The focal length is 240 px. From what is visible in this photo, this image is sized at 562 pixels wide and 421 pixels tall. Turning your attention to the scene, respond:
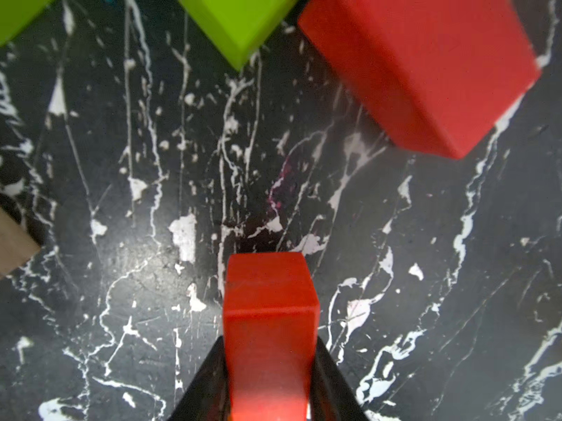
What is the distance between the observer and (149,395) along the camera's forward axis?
117 millimetres

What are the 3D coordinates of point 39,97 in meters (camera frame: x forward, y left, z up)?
(0.070, 0.075, 0.033)

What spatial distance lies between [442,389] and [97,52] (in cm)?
24.5

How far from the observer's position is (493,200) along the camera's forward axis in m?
0.117

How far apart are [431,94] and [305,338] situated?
2.90 inches

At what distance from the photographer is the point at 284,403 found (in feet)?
0.269

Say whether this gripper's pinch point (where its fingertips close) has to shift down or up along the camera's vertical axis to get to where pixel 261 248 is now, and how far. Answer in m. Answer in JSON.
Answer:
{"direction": "up", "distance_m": 0.036}

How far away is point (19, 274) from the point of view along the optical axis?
86 millimetres

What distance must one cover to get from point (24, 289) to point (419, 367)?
0.207 meters

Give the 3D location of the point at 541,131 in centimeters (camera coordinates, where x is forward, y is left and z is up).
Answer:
(11.0, -11.5, 3.2)

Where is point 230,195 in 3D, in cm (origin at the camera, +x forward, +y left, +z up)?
(9.2, 2.0, 0.5)

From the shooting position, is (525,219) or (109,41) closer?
(109,41)

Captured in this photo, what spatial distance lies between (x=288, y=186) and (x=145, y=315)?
82 millimetres

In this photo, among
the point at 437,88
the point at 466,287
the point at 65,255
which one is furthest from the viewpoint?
the point at 466,287

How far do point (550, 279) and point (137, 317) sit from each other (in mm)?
225

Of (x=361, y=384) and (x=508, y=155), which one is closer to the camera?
(x=508, y=155)

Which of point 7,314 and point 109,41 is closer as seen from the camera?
point 109,41

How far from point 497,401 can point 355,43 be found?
9.90 inches

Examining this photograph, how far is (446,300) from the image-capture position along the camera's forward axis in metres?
0.134

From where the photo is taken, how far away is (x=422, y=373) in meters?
0.152

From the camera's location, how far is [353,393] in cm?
6.5

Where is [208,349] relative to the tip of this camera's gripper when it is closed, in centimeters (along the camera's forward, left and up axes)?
(2.0, 3.3, -1.2)

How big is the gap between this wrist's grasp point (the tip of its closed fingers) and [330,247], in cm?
4.6

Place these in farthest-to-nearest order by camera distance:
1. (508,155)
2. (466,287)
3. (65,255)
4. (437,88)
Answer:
(466,287) > (508,155) > (65,255) > (437,88)

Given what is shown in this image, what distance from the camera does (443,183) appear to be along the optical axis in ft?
0.356

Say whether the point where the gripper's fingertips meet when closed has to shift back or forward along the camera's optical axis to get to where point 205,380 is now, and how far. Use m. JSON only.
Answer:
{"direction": "back", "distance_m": 0.027}

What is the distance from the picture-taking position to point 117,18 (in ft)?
0.224
